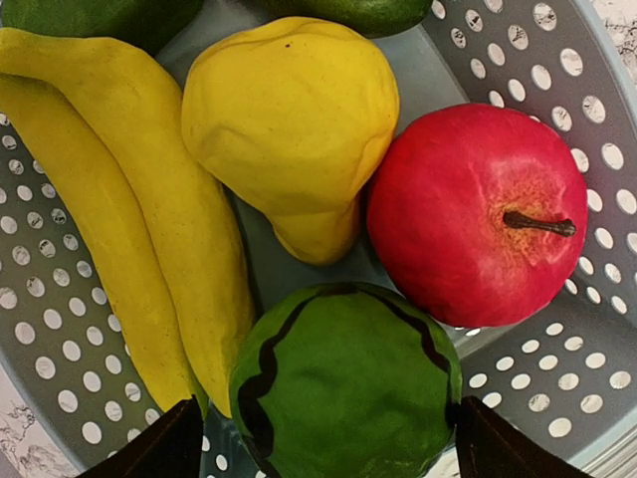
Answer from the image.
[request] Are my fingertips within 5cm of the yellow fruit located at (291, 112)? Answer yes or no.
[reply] No.
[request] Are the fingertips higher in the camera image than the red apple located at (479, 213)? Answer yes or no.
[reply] No.
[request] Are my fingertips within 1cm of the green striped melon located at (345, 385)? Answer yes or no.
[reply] No.
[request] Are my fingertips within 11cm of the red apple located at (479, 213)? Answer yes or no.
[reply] Yes.
